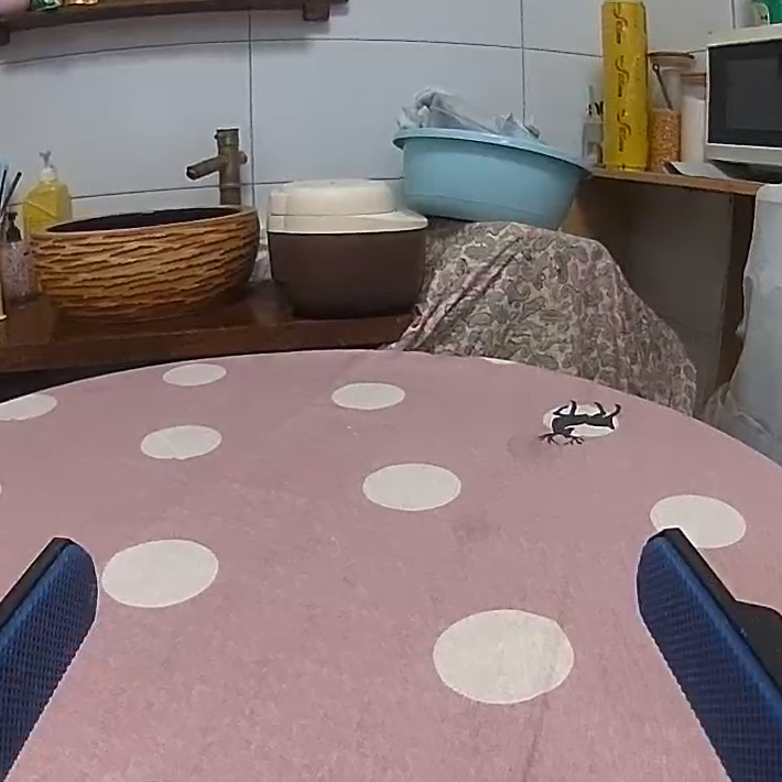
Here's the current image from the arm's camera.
Operator: Does the part of the wicker basin at (143, 259) fall inside the right half of the frame?
Robot: no
Operator: After the wrist spins the camera 180 degrees about its viewing axis, where does the wicker basin at (143, 259) appear, left or right?
Robot: right
